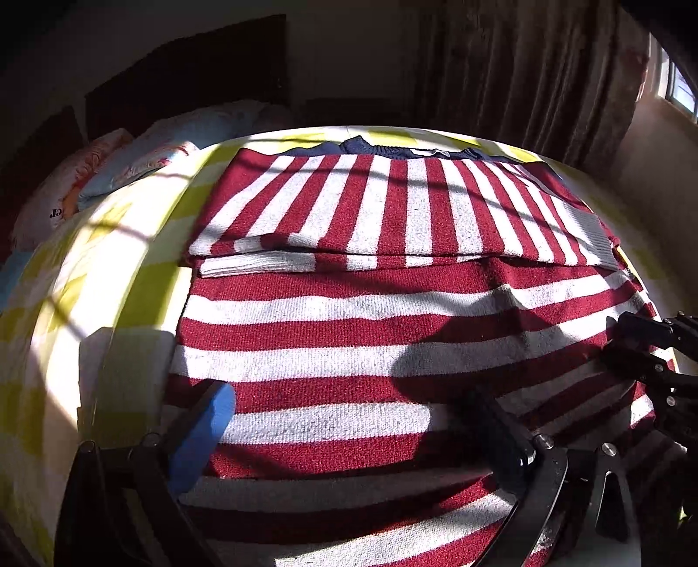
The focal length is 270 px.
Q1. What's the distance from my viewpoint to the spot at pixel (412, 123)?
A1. 125.4 cm

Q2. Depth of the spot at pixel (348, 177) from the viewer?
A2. 18.6 cm

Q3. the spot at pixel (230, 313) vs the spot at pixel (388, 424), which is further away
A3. The spot at pixel (230, 313)

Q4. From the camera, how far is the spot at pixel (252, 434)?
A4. 9.6 cm

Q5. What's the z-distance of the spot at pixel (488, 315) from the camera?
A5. 13.1 cm

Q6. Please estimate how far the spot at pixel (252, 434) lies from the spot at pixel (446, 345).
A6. 9.5 cm

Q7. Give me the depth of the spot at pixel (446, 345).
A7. 12.1 cm

